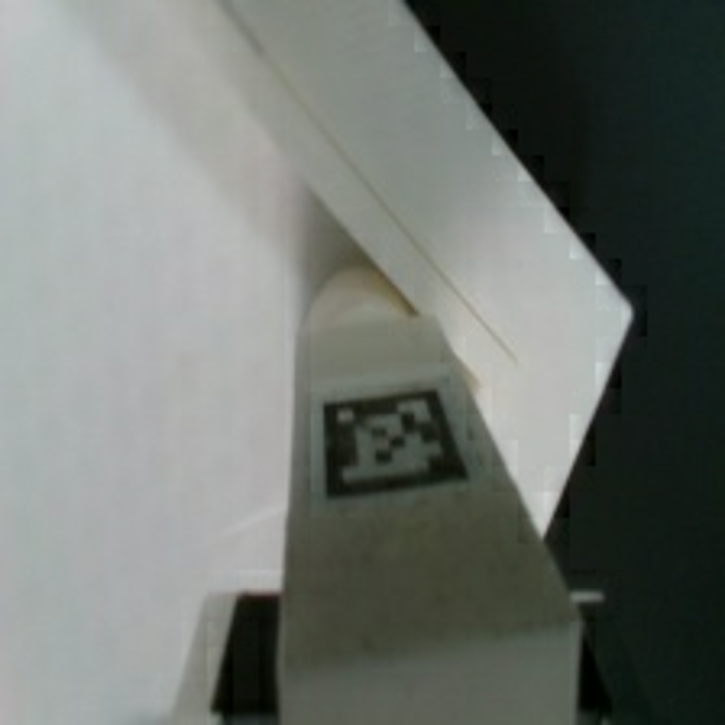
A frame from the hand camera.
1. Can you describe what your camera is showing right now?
A pale tapered part with a black-and-white square tag sits in front of a white angled panel, with a white surface on the left and a dark area on the right.
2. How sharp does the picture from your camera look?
Somewhat blurry and low-resolution
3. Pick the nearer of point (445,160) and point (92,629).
Point (445,160)
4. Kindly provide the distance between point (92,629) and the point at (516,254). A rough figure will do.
125 mm
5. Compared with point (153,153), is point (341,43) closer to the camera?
Yes
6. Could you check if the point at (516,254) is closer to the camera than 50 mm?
No
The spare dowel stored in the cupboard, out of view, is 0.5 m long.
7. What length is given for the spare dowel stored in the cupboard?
The spare dowel is 0.5 m long.
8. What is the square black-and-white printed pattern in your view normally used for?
Visual tracking and pose estimation
